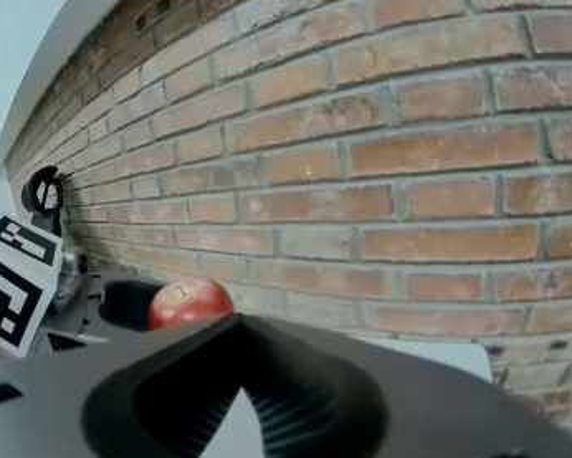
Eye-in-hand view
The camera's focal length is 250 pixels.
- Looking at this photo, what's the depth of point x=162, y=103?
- Close to 39.4 cm.
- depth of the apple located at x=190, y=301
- 19.5 cm.
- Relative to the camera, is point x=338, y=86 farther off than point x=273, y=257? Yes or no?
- no
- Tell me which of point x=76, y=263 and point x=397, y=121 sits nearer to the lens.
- Closer: point x=76, y=263
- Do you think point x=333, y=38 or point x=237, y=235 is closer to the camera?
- Looks like point x=333, y=38.
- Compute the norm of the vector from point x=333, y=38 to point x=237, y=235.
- Around 33.0 cm, point to point.
